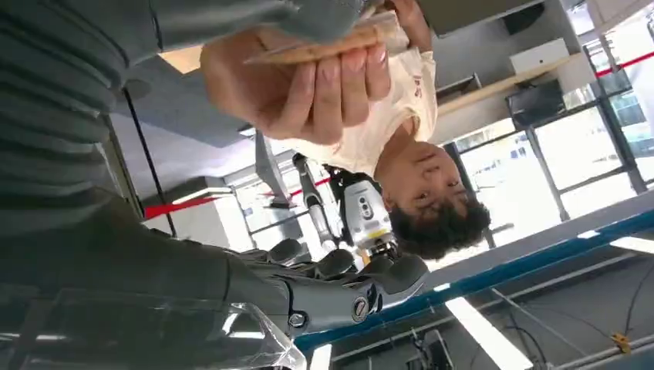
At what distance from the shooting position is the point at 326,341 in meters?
3.786

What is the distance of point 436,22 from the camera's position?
356 millimetres

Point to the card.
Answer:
(323, 48)
